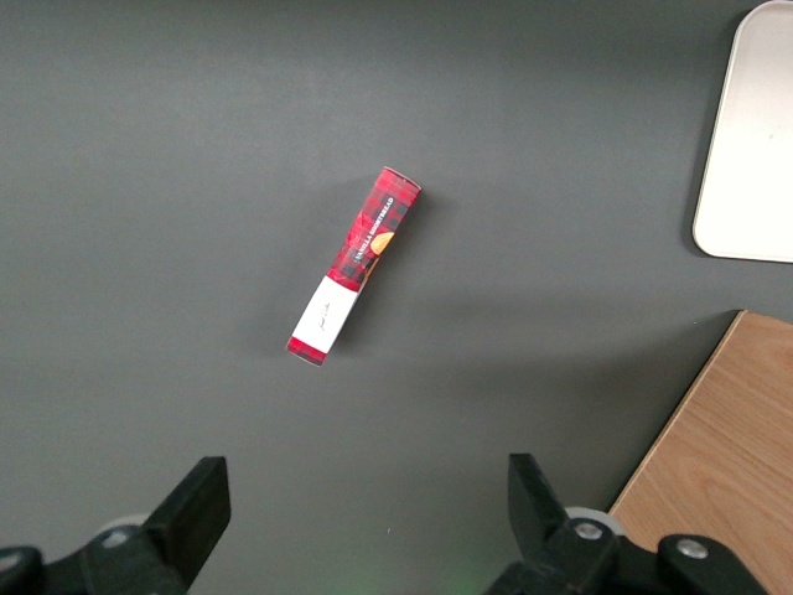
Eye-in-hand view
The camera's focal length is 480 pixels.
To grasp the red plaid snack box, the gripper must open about 4 centimeters.
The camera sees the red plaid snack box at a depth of 45 centimeters.
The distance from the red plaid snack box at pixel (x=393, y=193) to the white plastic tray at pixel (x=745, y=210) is 40 centimeters.
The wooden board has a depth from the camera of 50 centimeters.
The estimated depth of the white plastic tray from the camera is 53 centimeters.
